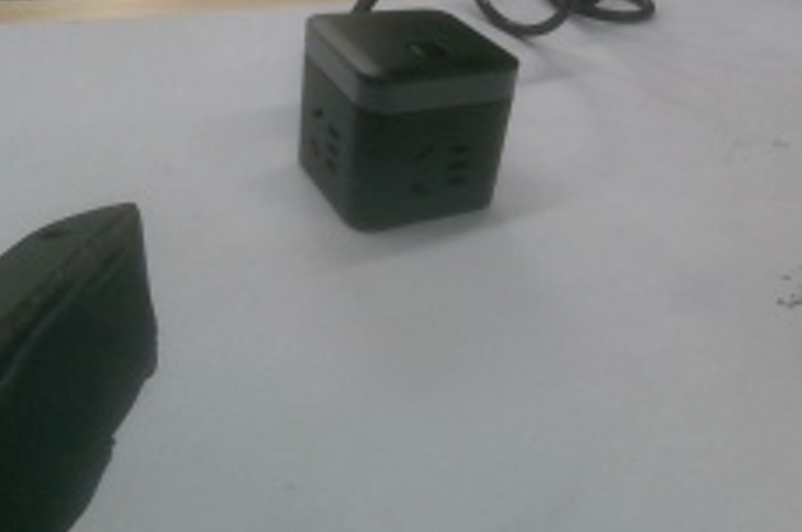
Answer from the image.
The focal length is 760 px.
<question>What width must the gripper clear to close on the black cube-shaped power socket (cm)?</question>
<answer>Something like 7.4 centimetres.</answer>
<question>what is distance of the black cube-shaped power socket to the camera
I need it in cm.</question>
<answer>Its depth is about 23.5 centimetres.</answer>
